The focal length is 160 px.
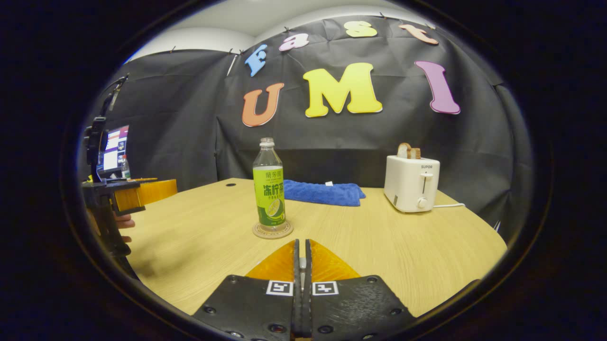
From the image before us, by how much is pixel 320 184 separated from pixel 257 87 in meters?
0.807

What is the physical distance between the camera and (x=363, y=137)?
565mm

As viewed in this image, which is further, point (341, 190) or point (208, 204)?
point (341, 190)

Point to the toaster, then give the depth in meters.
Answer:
(410, 183), 0.317 meters

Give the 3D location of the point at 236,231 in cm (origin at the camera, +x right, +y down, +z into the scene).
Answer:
(-15.0, 14.1, 28.5)

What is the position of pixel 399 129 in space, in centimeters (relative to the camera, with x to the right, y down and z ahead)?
(36.8, -20.2, 48.3)

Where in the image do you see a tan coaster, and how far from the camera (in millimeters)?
[272,230], 289 millimeters

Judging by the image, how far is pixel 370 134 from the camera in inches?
21.65

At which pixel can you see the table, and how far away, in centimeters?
(379,246), 21.9 centimeters

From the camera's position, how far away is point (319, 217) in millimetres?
366

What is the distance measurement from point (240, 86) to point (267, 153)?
39.57 inches

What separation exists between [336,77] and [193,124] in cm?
98.8

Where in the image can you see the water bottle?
(269, 187)

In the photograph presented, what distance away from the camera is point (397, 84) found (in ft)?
1.415

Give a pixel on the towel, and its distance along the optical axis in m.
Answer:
(322, 193), 0.535 m

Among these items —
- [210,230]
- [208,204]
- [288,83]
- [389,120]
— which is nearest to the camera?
[210,230]

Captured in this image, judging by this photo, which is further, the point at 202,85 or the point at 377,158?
the point at 202,85

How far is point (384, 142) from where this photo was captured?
526mm

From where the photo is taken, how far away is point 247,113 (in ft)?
2.752

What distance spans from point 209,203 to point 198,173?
61.4 centimetres

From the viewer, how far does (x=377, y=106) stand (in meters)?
0.510

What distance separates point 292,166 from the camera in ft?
2.388
